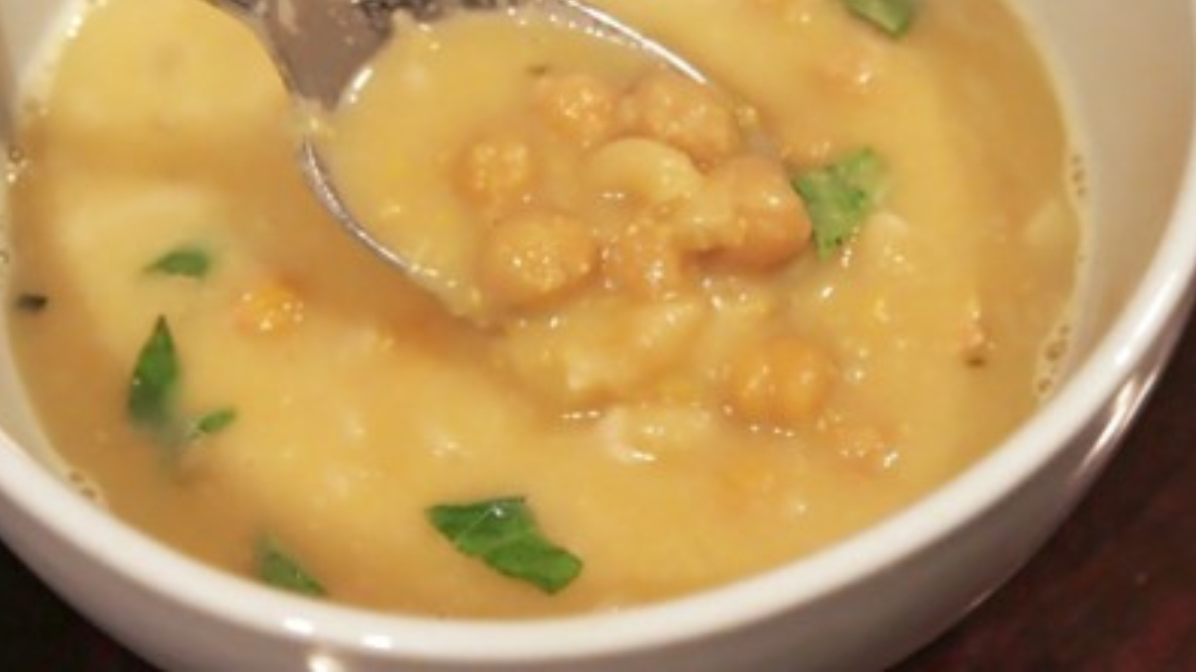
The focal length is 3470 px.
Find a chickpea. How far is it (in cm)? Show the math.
Pixel: (746, 216)
Opposite edges: (685, 210), (809, 219)
Size in the image = sqrt((809 - 685)^2 + (219 - 210)^2) = 124 px
Physical size: about 1.3 cm
Distance from the camera = focal length * physical size / size in the image = 3470 * 1.3 / 124 = 36.4 cm
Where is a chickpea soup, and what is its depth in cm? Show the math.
Pixel: (552, 216)
Opposite edges: (16, 307), (1070, 143)
Size in the image = sqrt((1070 - 16)^2 + (307 - 143)^2) = 1067 px
Physical size: about 11.5 cm
Distance from the camera = focal length * physical size / size in the image = 3470 * 11.5 / 1067 = 37.4 cm
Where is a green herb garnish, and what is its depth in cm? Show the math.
Pixel: (507, 540)
Opposite edges: (431, 507), (576, 576)
Size in the image = sqrt((576 - 431)^2 + (576 - 507)^2) = 161 px
Physical size: about 1.6 cm
Distance from the camera = focal length * physical size / size in the image = 3470 * 1.6 / 161 = 34.5 cm
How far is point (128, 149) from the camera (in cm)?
39.0
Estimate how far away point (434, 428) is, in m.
0.36
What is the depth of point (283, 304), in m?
0.37
